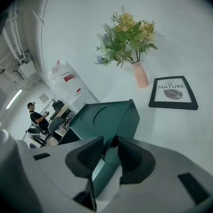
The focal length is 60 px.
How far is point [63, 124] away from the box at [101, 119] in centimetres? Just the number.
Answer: 333.4
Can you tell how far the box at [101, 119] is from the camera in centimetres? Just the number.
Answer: 17.0
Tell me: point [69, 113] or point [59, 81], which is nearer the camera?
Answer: point [59, 81]
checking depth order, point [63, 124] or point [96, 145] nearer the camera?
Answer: point [96, 145]
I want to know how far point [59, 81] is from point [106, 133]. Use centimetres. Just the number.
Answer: 81.3
